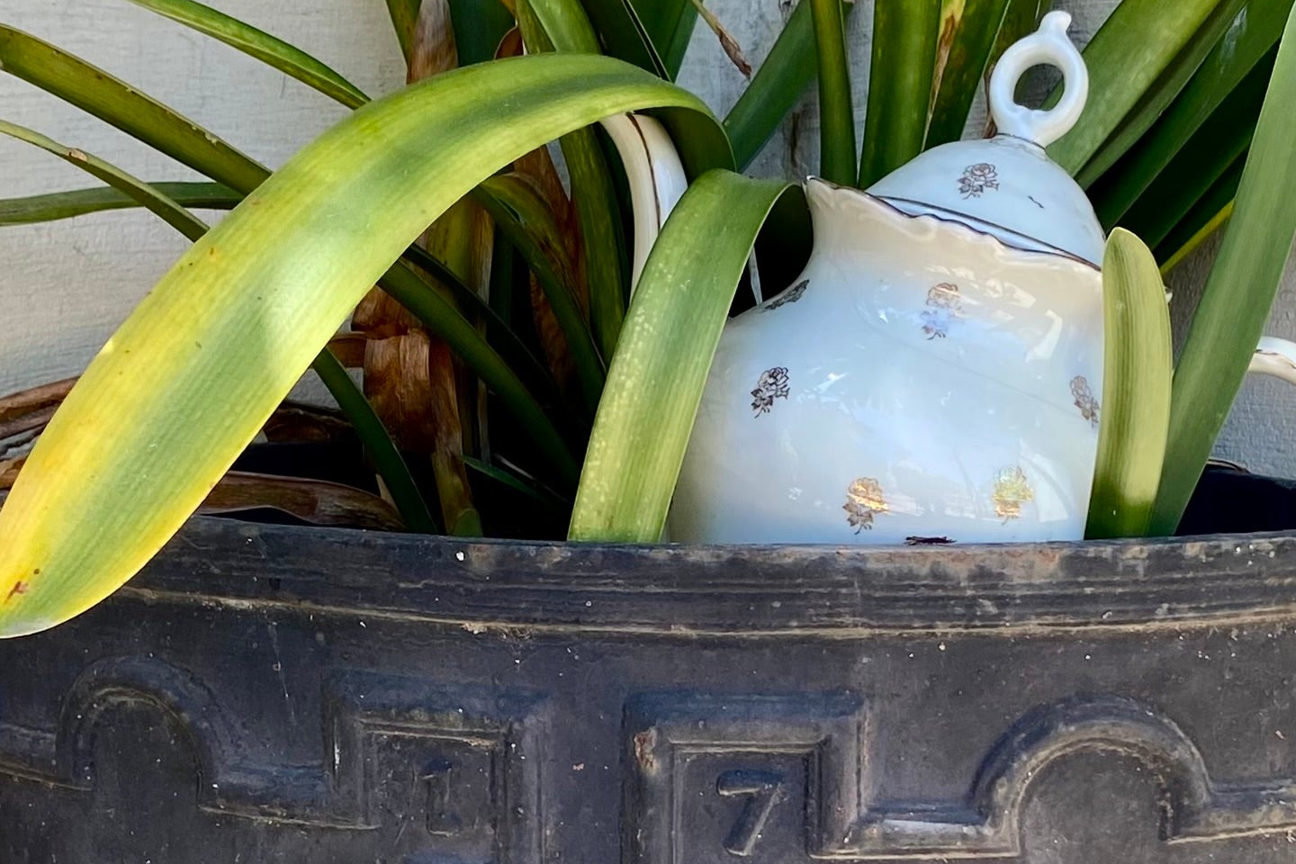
**Question:** Would the teapot lid near (1010, 159) make it through a 0.2 m-wide passage? True or false?
**Answer:** true

**Question:** Could you figure out which of the teapot lid near (1010, 159) and the drooping leaf near (264, 319) is farther away? Answer in a sentence.
**Answer:** Between the drooping leaf near (264, 319) and the teapot lid near (1010, 159), the one that lies farther from the camera is the teapot lid.

